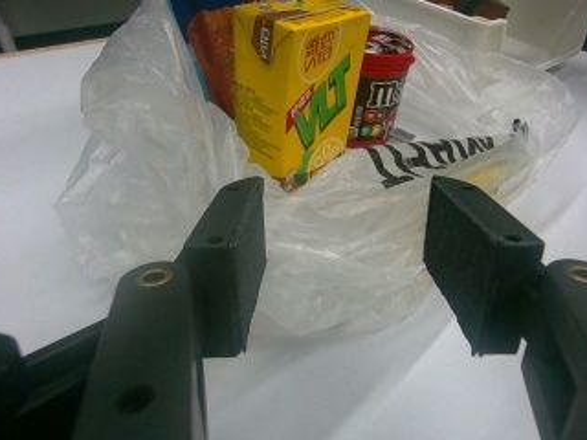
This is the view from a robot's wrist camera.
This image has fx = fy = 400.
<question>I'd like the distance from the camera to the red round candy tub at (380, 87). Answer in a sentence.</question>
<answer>The distance between the lens and the red round candy tub at (380, 87) is 10.6 inches.</answer>
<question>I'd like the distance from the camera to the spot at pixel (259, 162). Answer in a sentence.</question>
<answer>The distance between the lens and the spot at pixel (259, 162) is 9.1 inches.</answer>
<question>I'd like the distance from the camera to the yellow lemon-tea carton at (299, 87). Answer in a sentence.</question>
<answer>The distance between the lens and the yellow lemon-tea carton at (299, 87) is 7.9 inches.</answer>
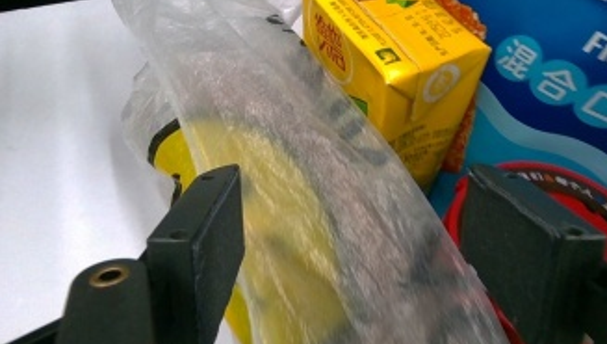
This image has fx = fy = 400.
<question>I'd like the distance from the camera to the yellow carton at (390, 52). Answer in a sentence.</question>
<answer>The distance between the lens and the yellow carton at (390, 52) is 4.8 inches.</answer>
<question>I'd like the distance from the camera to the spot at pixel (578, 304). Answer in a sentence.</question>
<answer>The distance between the lens and the spot at pixel (578, 304) is 2.7 inches.</answer>
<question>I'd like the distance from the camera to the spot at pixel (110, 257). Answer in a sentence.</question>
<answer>The distance between the lens and the spot at pixel (110, 257) is 7.9 inches.</answer>
